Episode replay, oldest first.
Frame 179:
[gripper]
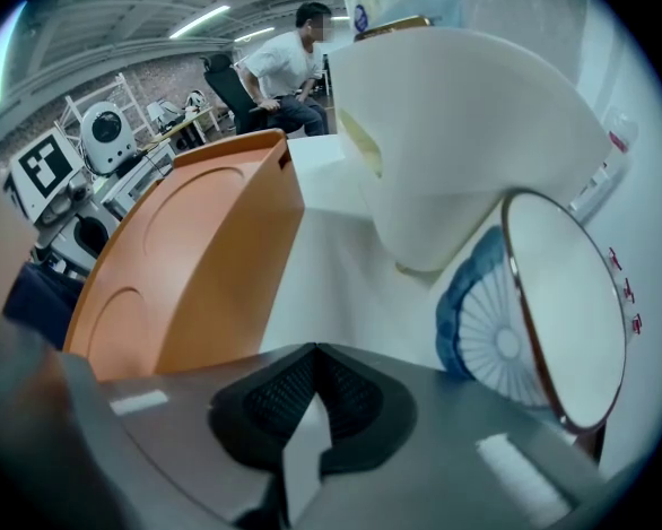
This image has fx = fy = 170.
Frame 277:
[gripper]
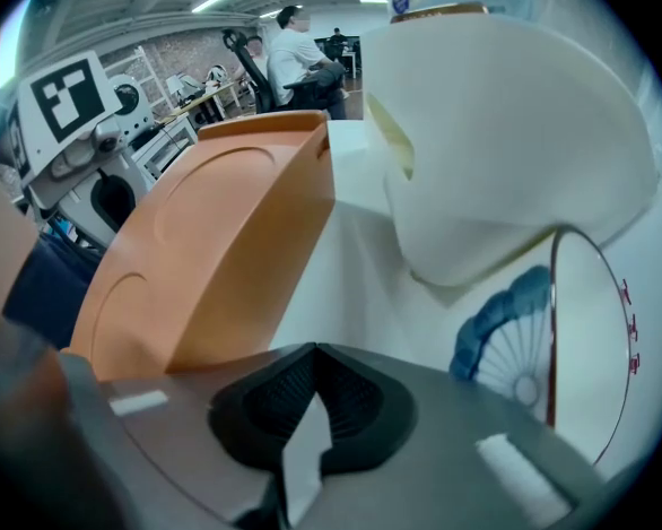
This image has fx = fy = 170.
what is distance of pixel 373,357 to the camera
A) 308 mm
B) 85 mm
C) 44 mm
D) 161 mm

B

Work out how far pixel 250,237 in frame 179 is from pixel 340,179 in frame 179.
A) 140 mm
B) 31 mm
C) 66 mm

A

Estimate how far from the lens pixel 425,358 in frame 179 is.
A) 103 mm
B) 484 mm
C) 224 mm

A

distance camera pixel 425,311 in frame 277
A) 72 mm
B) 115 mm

B

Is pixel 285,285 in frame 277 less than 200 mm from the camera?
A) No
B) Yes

B

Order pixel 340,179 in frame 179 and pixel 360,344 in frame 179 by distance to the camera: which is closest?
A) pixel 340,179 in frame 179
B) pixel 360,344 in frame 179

B

